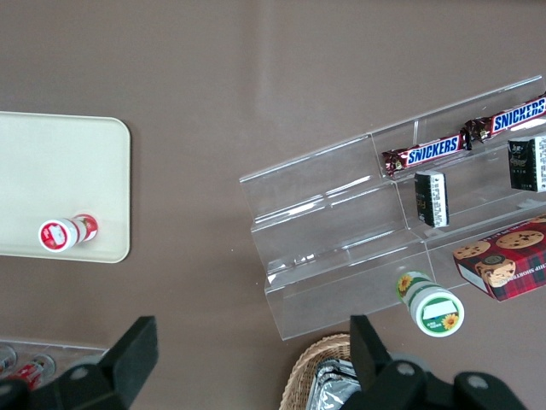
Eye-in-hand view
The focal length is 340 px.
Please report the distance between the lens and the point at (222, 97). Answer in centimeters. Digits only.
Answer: 57.2
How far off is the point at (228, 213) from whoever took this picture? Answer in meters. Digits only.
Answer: 0.600
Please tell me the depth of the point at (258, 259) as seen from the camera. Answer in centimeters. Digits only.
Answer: 61.4
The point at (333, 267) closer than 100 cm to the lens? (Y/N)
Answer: Y
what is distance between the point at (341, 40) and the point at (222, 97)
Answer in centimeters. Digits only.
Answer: 21.6
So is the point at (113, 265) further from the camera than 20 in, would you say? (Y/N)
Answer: Y
